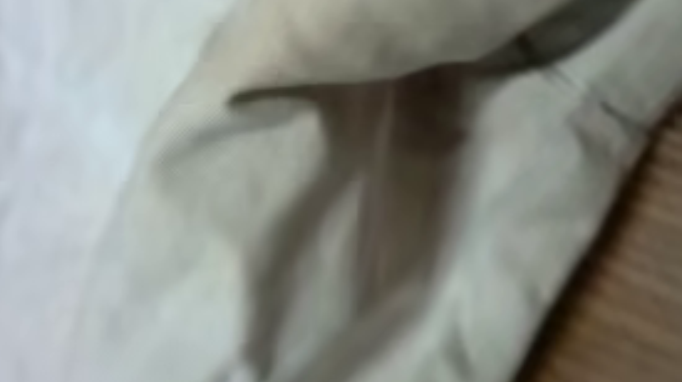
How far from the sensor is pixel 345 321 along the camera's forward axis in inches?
5.86

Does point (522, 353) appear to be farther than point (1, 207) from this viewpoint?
No

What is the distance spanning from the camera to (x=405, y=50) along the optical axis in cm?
11.8

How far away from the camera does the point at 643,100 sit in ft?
0.452

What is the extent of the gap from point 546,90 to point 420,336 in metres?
0.053

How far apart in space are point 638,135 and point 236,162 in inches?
2.79

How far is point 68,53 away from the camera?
250 millimetres

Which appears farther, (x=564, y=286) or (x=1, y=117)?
(x=1, y=117)

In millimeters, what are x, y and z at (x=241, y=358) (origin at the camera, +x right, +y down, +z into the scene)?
(-15, 28, 141)

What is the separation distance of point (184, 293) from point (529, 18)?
72mm

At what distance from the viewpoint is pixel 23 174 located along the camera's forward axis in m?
0.260

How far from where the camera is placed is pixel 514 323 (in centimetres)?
14.9

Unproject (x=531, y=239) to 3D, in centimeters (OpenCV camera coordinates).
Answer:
(3.5, 0.9, 14.5)

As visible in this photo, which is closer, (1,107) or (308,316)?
(308,316)

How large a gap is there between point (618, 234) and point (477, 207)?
2.7 centimetres

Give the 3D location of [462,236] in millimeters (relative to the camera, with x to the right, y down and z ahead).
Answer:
(24, 9, 154)

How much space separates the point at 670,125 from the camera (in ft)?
0.455

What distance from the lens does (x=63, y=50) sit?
9.90 inches

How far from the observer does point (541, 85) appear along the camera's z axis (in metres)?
0.143
